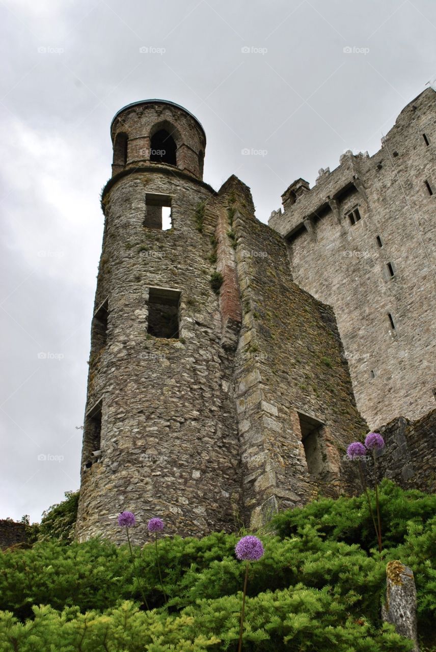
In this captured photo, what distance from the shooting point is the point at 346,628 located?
4.79 meters

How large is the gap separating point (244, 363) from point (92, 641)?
643cm

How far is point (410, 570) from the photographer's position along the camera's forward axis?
5250 millimetres

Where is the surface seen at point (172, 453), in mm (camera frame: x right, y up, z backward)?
(-604, -1704, -8852)

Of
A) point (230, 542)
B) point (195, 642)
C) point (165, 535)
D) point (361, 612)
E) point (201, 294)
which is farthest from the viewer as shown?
point (201, 294)

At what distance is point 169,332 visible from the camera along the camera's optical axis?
36.5ft

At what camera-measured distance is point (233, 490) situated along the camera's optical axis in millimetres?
9023

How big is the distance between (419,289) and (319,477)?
1522 cm

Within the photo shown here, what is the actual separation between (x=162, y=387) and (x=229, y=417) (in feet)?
3.75

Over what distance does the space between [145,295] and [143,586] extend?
17.9 ft

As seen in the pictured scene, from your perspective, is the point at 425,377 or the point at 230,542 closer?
the point at 230,542

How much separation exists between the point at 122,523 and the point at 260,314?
5.49m

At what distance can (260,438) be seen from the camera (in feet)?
30.5

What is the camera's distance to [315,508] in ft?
24.6

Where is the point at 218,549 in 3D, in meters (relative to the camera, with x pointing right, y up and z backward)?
(0.01, -2.24, -6.62)

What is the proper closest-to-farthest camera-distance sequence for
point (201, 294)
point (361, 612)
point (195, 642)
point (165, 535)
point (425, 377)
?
point (195, 642), point (361, 612), point (165, 535), point (201, 294), point (425, 377)

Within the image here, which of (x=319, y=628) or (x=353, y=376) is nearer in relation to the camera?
(x=319, y=628)

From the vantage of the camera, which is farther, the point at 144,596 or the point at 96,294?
the point at 96,294

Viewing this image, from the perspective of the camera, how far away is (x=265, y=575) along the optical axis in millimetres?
5973

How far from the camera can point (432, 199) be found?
81.9ft

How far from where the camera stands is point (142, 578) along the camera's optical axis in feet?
20.9

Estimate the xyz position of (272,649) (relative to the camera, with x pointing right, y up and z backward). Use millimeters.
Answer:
(393, -2341, -4781)

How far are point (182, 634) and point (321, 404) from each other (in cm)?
686
